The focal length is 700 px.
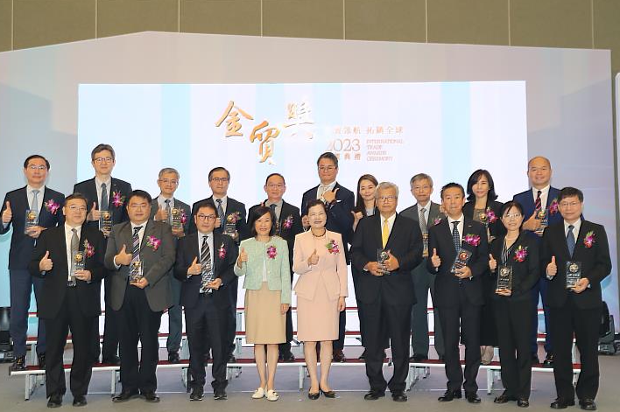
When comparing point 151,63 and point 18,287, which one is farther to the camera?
point 151,63

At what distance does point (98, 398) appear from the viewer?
510 cm

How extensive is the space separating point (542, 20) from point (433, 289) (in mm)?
4526

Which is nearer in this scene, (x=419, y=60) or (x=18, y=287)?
(x=18, y=287)

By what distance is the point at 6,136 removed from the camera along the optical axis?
7.49m

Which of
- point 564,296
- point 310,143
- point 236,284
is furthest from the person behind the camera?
point 310,143

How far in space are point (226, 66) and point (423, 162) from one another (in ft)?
7.72

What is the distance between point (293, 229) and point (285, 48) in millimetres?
2773

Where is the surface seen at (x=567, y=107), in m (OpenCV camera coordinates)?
(2.78, -1.07, 7.64)

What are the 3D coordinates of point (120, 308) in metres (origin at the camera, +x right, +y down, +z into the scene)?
(-1.34, 0.72, 4.94)

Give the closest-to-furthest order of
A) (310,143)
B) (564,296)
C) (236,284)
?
1. (564,296)
2. (236,284)
3. (310,143)

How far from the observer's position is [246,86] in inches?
298

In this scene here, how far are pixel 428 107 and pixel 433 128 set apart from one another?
23 cm

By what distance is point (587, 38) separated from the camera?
8468 millimetres

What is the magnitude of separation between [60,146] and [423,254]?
4277mm

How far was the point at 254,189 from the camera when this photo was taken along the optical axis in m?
7.45

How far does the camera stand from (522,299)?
188 inches

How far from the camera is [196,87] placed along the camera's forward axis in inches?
296

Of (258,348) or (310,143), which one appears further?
(310,143)

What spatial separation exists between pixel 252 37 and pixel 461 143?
99.2 inches

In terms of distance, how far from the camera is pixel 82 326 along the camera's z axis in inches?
190

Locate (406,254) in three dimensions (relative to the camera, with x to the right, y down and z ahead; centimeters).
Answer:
(68, 35, 497)

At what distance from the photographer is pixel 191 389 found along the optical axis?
528 centimetres
